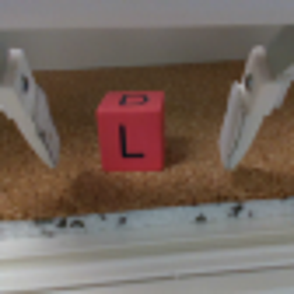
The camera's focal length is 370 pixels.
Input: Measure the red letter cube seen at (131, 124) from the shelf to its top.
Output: approximately 0.04 m
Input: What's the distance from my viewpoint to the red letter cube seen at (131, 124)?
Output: approximately 0.19 m
